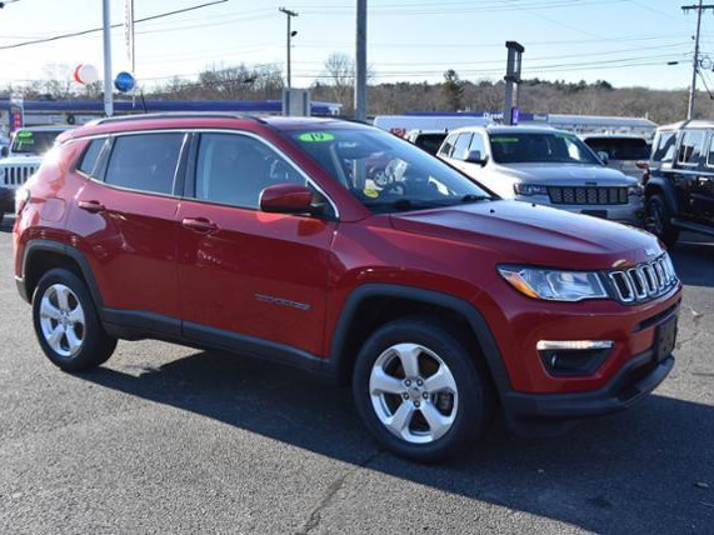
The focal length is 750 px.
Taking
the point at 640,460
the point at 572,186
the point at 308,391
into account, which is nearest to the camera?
the point at 640,460

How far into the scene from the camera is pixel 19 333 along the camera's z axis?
670 centimetres

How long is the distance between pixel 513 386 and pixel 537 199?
6.69 metres

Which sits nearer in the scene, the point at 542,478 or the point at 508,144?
the point at 542,478

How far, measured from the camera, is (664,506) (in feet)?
11.7

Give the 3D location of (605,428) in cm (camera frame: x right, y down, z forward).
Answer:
(150, 97, 455)

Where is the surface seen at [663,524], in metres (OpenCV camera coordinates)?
(1.38, 1.16, 3.41)

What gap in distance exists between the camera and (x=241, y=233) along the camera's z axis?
4439mm

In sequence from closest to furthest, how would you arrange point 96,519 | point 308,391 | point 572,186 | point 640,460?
point 96,519 < point 640,460 < point 308,391 < point 572,186

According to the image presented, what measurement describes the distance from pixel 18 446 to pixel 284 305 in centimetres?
169

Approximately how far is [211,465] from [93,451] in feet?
2.32

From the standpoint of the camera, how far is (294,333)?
4327 millimetres

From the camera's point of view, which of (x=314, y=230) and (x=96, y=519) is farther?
(x=314, y=230)

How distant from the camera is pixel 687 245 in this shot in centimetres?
1299

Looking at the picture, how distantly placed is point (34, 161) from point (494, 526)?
1272cm

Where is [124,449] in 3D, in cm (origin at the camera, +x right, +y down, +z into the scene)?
(-130, 102, 418)

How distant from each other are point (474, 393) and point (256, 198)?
5.80 feet

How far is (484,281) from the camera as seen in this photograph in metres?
3.66

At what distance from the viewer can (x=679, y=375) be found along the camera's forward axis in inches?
218

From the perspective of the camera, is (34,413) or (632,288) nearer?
(632,288)

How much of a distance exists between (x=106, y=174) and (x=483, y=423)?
3.17 meters

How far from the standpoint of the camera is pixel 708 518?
3.47 metres

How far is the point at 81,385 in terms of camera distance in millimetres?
5290
